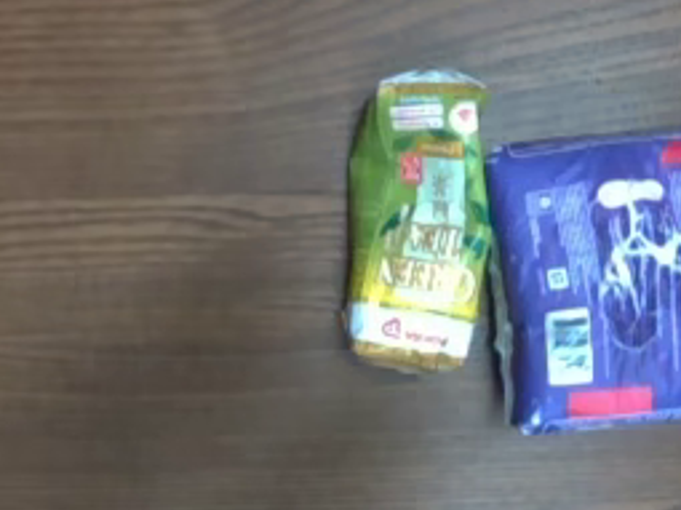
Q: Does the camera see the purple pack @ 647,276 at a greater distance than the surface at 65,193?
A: no
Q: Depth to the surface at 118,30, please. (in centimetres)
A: 44.2 cm
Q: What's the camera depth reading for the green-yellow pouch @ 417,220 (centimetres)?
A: 39.8 cm
